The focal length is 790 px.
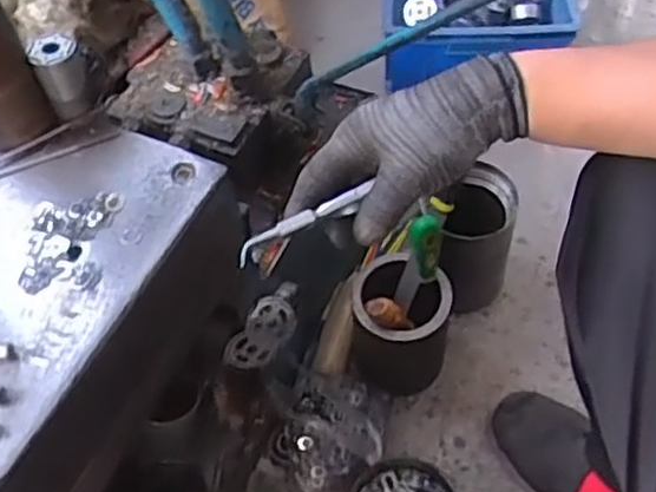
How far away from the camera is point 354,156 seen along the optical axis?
514 millimetres

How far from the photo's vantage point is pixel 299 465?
908 millimetres

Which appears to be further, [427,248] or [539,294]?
[539,294]

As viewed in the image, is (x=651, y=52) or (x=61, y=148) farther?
(x=61, y=148)

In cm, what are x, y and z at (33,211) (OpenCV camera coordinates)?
(-22.8, -2.7, 62.2)

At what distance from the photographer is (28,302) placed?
577 mm

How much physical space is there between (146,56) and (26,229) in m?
0.319

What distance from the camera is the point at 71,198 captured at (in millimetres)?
626

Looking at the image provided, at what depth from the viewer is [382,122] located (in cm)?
50.2

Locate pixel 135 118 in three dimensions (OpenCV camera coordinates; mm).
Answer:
(-193, -129, 795)

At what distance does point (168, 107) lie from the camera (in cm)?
79.2

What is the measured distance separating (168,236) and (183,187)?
0.154 feet

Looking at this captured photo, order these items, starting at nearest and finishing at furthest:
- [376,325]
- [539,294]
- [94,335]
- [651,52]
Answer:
1. [651,52]
2. [94,335]
3. [376,325]
4. [539,294]

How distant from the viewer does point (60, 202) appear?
625 mm

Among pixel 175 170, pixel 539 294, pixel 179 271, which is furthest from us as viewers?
pixel 539 294

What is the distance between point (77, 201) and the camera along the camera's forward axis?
0.625 m

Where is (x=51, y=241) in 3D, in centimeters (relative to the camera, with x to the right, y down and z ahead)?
(-20.8, -0.4, 60.2)

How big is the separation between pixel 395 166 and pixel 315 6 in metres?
0.986

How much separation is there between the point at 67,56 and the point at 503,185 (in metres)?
0.542

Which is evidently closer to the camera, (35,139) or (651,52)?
(651,52)

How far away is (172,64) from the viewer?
83.0 cm

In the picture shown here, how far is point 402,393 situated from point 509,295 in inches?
7.59

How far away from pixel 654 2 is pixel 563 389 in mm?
765
